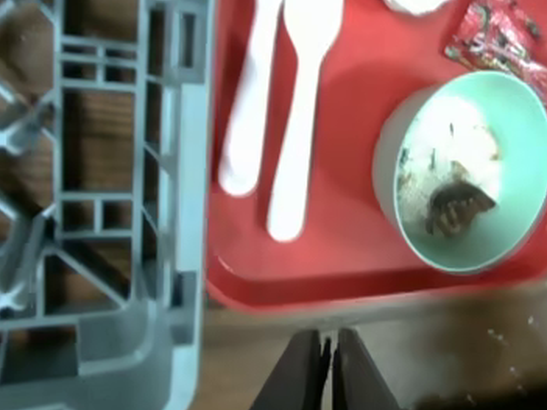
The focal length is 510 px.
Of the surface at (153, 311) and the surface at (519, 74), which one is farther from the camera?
surface at (519, 74)
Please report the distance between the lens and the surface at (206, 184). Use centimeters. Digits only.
17.9
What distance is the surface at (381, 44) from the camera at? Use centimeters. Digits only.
29.1
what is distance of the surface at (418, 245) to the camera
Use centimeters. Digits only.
29.4
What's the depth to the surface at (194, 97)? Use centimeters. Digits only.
17.0
